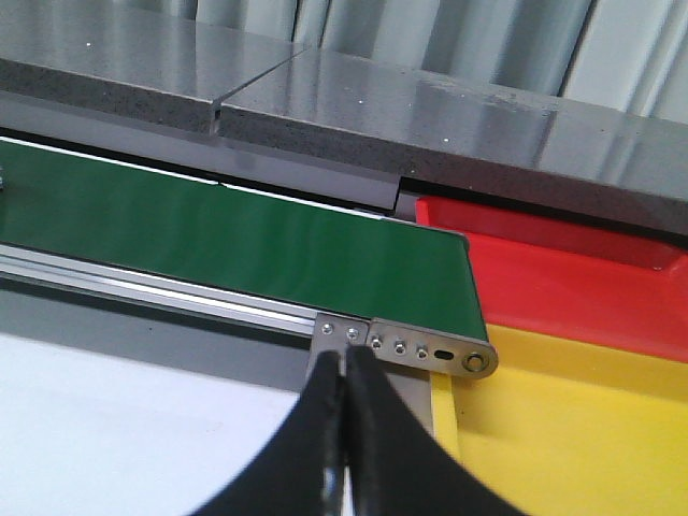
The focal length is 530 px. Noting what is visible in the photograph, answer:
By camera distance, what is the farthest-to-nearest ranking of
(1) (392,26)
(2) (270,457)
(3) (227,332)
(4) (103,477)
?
(1) (392,26), (3) (227,332), (4) (103,477), (2) (270,457)

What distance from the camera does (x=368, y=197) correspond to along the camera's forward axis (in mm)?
647

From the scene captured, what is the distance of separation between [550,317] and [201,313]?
1.071ft

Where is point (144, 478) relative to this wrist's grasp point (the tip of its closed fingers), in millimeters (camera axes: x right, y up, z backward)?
(-107, -91, -166)

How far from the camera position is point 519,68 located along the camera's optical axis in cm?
118.7

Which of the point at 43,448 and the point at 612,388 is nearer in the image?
the point at 43,448

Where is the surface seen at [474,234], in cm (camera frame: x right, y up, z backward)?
(15.9, 1.3, -63.0)

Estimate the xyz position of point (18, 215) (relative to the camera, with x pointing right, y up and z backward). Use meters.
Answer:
(-0.216, 0.020, -0.359)

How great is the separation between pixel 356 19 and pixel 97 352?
39.24 inches

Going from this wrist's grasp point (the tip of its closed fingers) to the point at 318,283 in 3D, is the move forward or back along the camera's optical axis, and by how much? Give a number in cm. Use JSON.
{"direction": "forward", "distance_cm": 23.5}

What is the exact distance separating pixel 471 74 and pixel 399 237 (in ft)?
2.900

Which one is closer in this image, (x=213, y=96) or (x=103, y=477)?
(x=103, y=477)

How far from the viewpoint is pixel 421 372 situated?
37.0 cm

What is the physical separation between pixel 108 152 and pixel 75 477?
472mm

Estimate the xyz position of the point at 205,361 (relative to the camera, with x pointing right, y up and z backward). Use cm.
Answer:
(-9.3, -8.0, -36.7)

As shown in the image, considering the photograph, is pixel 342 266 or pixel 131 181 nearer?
pixel 342 266

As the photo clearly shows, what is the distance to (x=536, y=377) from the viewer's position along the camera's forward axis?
40.9 centimetres

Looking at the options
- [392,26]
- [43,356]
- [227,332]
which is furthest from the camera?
[392,26]

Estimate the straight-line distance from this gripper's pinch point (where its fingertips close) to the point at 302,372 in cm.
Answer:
26.6

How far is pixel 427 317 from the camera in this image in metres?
0.337

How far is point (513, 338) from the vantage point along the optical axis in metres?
0.412

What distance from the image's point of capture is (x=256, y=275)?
1.134ft

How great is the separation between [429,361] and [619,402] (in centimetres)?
17.8

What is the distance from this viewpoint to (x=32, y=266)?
13.00 inches

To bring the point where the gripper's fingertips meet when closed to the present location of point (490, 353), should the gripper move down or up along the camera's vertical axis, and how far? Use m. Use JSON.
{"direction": "down", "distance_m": 0.033}

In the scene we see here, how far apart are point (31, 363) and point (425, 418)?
0.254 meters

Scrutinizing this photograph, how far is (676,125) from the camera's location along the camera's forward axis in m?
1.103
